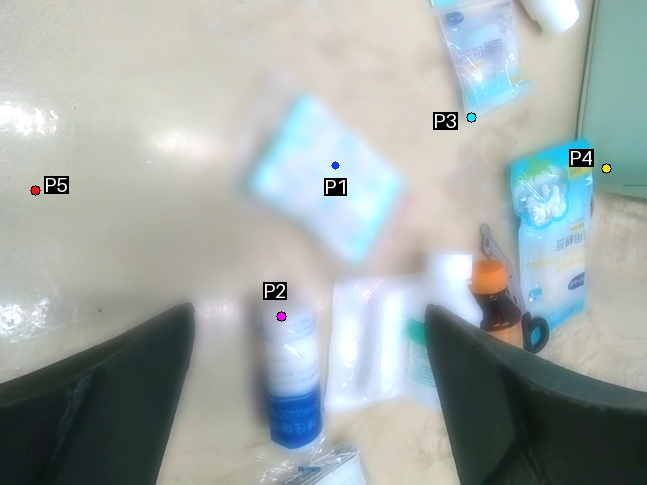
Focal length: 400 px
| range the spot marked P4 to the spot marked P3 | 15cm |
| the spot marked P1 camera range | 23cm |
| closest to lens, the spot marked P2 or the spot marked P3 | the spot marked P2 |
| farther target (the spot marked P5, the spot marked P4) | the spot marked P4 |
